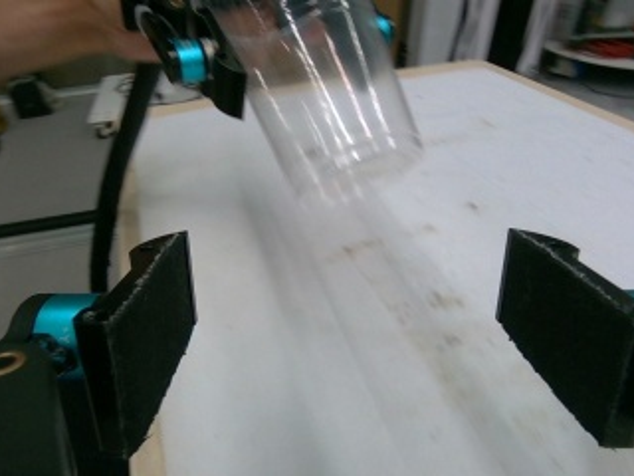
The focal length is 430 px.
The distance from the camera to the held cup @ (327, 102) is 15 cm.
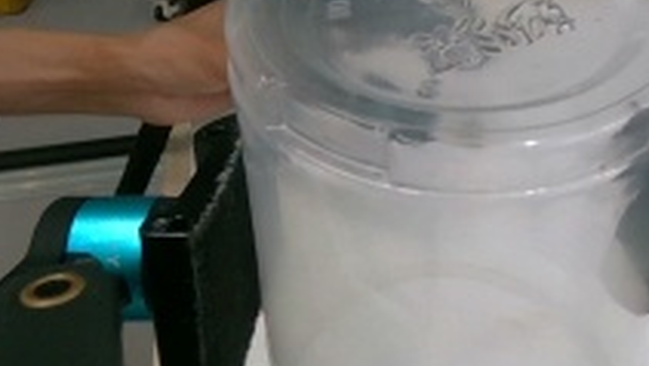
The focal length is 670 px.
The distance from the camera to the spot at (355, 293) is 8 cm.
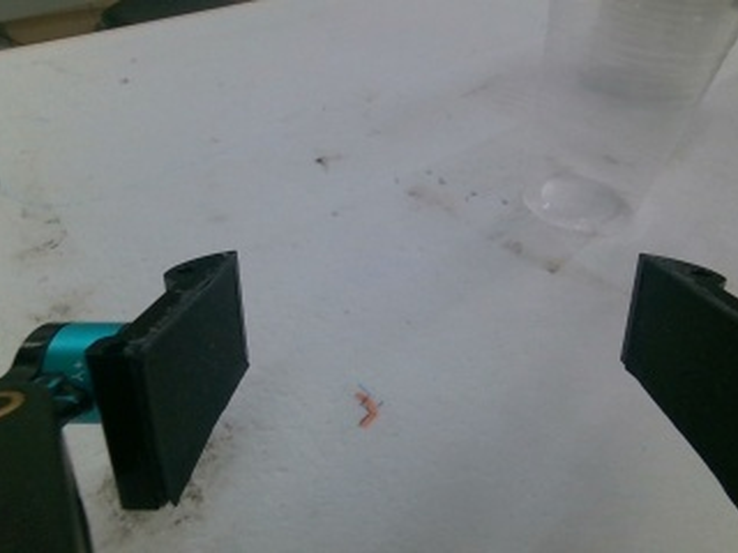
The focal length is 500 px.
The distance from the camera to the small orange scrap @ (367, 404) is 14 cm.
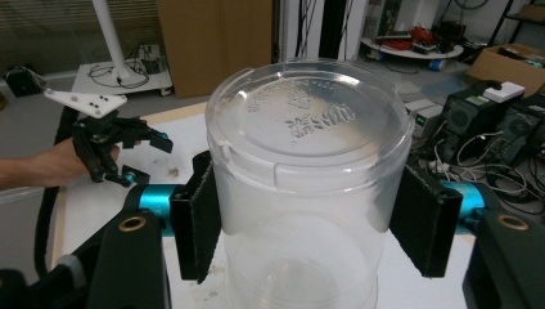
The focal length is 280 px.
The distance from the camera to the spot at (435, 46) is 259 cm.
